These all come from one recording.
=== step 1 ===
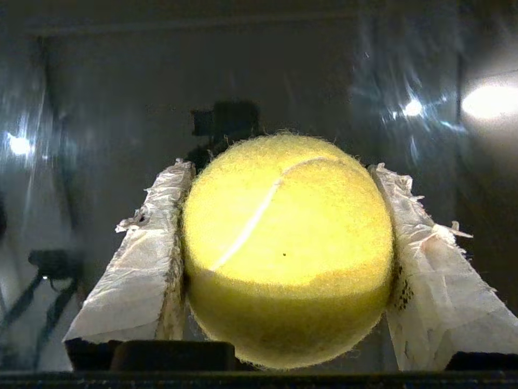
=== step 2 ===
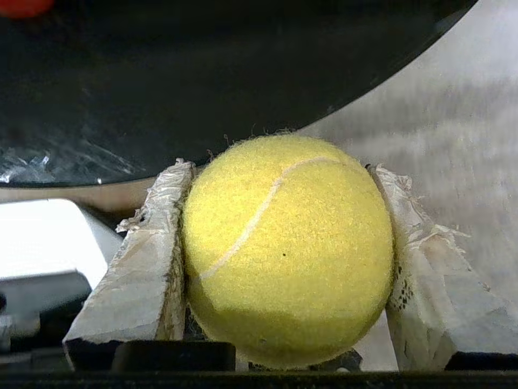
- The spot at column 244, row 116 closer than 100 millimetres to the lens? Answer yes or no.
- No
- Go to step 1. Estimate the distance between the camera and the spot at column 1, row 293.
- 176 millimetres
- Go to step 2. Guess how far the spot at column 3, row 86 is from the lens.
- 271 millimetres
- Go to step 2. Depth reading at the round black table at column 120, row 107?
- 273 millimetres
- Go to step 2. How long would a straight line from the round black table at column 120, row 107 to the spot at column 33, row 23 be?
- 102 millimetres
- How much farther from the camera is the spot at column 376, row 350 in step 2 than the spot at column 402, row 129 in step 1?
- 500 millimetres
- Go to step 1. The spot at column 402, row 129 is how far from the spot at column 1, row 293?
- 231 millimetres
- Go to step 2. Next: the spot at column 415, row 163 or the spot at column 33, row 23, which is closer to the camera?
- The spot at column 33, row 23
